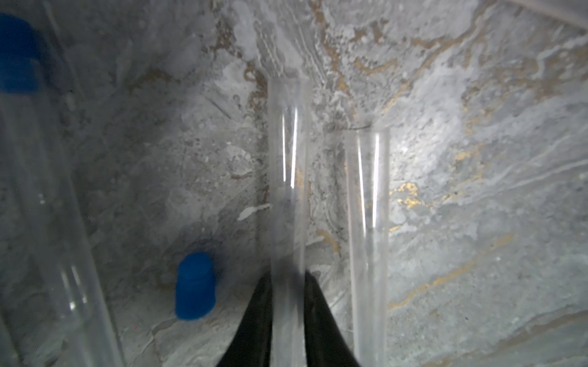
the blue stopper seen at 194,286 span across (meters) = 0.015
